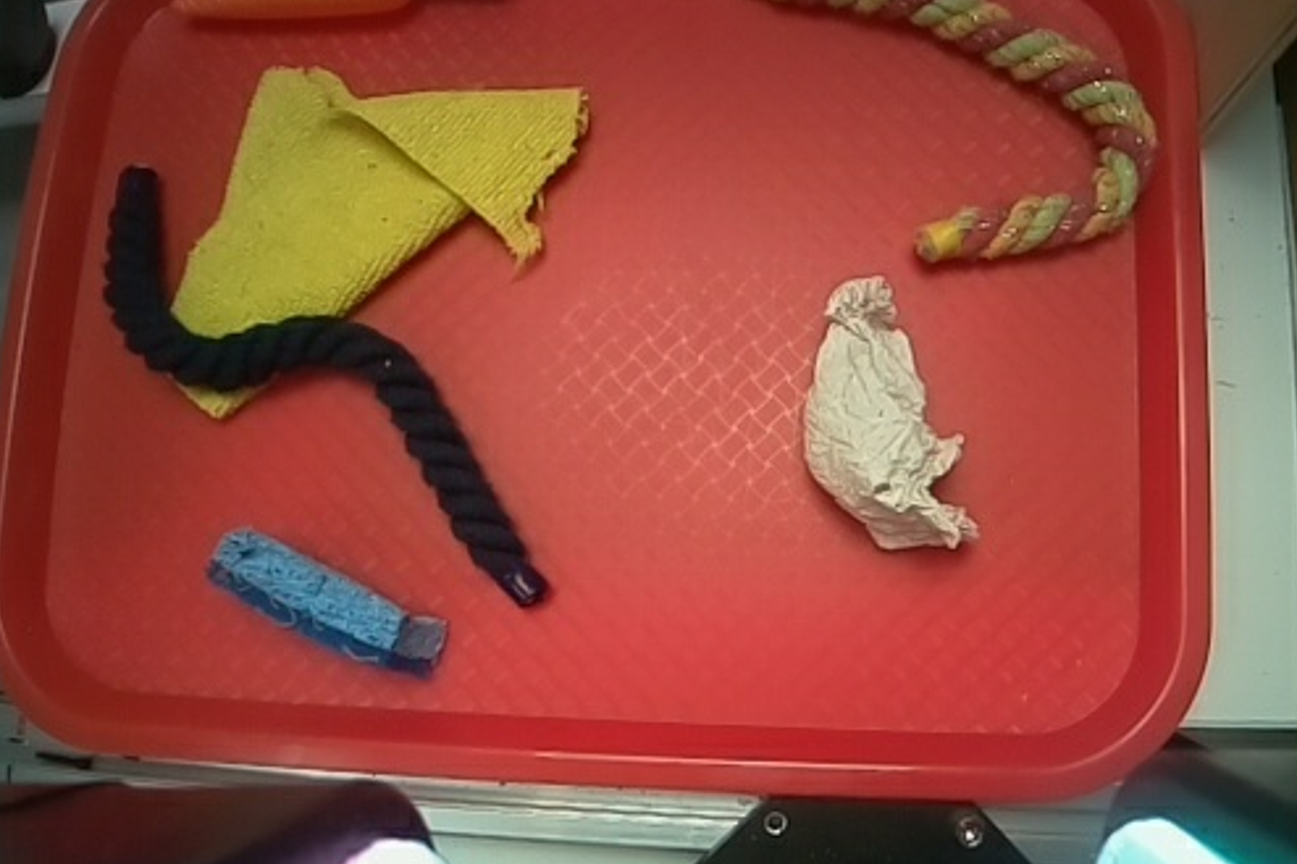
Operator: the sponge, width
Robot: 21 mm
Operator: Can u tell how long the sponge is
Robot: 75 mm
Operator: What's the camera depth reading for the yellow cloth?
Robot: 283 mm
